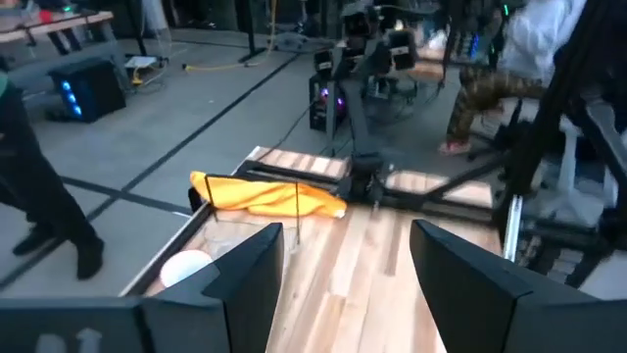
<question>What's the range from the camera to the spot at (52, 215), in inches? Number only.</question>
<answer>58.6</answer>
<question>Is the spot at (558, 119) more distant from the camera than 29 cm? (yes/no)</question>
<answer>yes</answer>
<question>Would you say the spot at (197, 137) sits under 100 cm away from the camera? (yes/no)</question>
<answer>no</answer>
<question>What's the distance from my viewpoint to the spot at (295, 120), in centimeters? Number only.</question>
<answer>296.8</answer>
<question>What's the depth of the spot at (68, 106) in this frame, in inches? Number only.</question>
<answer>113.7</answer>
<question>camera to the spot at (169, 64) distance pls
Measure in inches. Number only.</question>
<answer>167.0</answer>
